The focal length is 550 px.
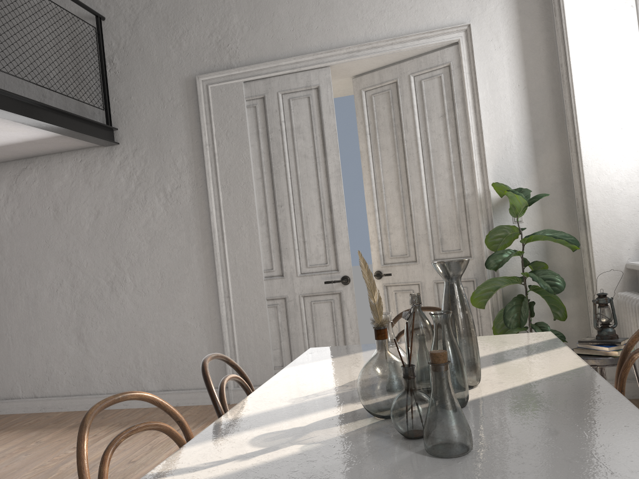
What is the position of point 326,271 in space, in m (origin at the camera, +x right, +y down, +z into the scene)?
(0.06, 0.24, 4.76)

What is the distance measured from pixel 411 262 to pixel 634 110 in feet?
6.62

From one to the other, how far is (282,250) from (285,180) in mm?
609

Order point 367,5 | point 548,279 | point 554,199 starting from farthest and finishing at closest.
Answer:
point 367,5, point 554,199, point 548,279

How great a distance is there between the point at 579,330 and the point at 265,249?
2627 mm

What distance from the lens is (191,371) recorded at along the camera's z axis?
16.4 ft

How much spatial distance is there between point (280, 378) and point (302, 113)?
3182 millimetres

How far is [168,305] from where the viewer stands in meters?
5.05

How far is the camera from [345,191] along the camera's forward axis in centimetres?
4612

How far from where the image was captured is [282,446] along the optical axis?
132 cm

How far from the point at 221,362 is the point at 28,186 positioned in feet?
8.47

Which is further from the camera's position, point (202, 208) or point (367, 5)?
point (202, 208)

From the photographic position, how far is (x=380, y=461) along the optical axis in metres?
1.15

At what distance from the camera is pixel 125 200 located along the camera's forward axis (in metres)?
5.15

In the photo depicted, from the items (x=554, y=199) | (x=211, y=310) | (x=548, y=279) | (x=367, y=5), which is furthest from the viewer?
(x=211, y=310)

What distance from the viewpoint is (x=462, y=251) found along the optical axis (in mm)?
4546

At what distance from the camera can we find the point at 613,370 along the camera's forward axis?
388cm

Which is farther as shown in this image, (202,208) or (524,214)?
(202,208)

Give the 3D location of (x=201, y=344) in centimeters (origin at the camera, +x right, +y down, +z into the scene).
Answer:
(-106, 90, 498)

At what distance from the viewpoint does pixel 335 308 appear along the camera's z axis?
4.74m

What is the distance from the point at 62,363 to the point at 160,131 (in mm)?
2420

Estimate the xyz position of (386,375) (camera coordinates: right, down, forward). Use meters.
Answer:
(0.17, 0.33, 1.41)

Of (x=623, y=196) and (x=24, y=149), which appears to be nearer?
(x=623, y=196)
